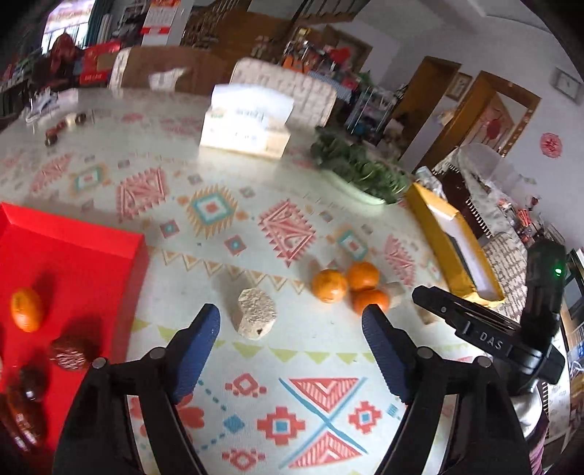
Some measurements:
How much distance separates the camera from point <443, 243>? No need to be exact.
14 inches

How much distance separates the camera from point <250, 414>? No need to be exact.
5 inches

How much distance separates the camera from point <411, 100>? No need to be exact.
108 inches

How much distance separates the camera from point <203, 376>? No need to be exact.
5 inches

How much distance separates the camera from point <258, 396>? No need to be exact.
5 inches

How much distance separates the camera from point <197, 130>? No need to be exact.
13 inches

